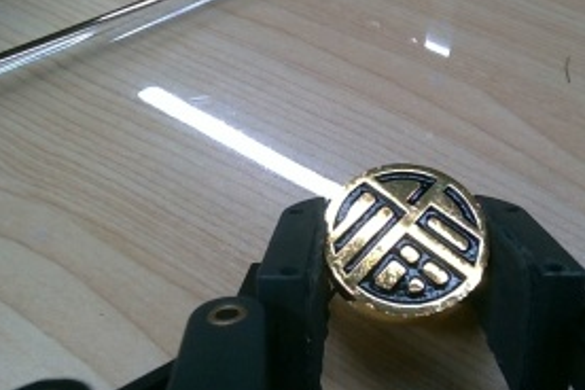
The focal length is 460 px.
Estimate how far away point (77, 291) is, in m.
0.12
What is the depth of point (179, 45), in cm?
15.5
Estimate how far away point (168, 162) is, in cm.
13.3
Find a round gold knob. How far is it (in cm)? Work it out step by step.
Location: (405, 223)
Edges: (327, 241), (486, 241)
Size in the image = 486 - 327 = 159 px
Real size ~ 2.7 cm
Distance = focal length * real size / size in the image = 460 * 2.7 / 159 = 7.8 cm
